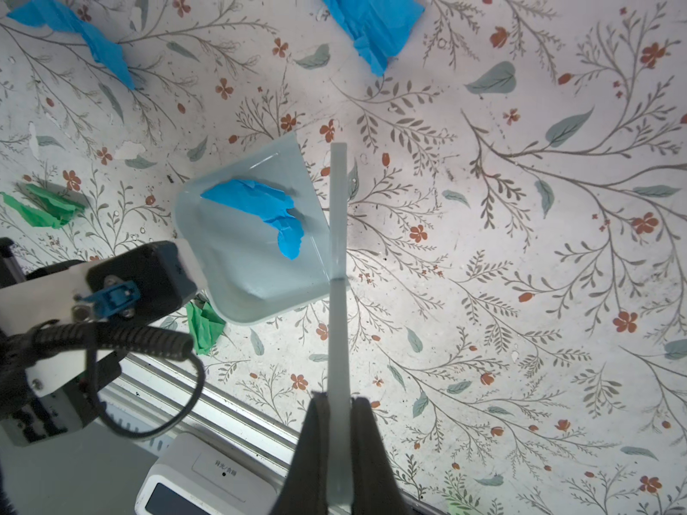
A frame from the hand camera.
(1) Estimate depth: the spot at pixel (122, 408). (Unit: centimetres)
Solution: 34.4 centimetres.
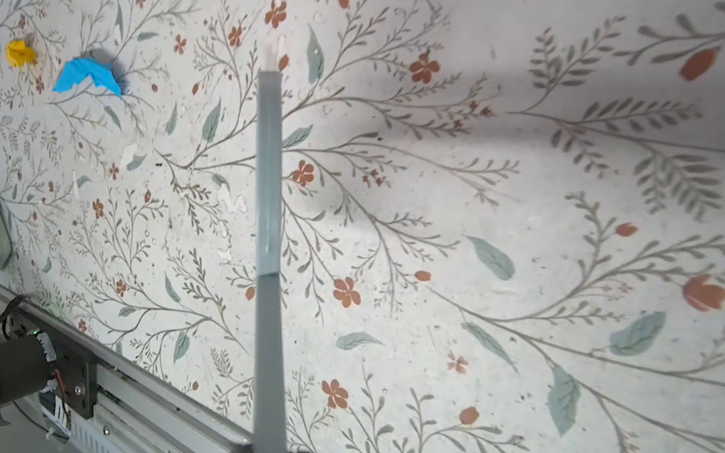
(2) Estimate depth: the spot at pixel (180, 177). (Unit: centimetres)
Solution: 31.9 centimetres.
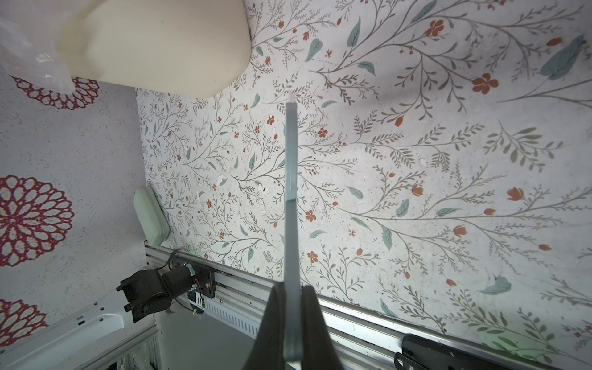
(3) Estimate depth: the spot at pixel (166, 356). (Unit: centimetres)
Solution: 71.9 centimetres.
